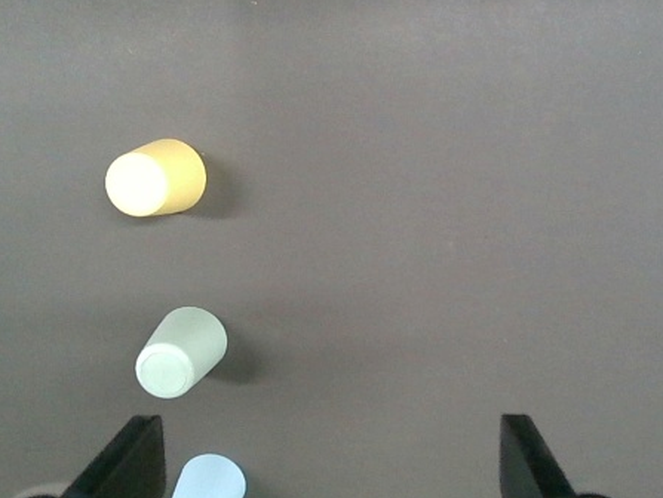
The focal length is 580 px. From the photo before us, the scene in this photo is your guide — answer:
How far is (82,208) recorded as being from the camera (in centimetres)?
61.1

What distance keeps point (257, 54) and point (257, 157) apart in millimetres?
101

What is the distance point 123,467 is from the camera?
0.425ft

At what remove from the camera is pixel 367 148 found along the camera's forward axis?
57.4 cm

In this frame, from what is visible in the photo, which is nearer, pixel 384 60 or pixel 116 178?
pixel 116 178

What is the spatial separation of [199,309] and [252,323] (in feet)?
0.195

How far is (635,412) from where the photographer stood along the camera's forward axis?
24.32 inches

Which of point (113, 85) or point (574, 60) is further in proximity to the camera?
point (113, 85)

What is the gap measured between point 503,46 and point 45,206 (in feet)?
1.626

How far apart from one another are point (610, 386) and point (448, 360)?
17.9 centimetres

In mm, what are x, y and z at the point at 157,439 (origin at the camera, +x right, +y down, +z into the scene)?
(-46, 51, 156)

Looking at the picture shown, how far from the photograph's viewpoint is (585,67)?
539mm

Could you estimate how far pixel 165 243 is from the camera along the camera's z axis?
0.613 metres

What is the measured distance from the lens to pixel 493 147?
1.850ft

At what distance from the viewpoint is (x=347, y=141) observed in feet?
1.881

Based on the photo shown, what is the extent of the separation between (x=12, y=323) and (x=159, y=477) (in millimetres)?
581

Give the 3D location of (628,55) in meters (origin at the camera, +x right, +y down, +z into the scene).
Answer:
(0.287, -0.187, 0.534)

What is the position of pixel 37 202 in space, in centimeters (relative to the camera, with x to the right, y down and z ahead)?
(-30.8, -4.9, 61.2)

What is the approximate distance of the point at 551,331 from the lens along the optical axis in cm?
60.3

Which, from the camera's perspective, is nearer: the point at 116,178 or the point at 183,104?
the point at 116,178

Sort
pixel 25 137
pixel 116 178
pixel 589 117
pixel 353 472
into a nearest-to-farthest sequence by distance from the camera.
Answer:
1. pixel 116 178
2. pixel 589 117
3. pixel 25 137
4. pixel 353 472

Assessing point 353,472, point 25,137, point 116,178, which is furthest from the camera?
point 353,472

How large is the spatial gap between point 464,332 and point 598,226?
0.177 m
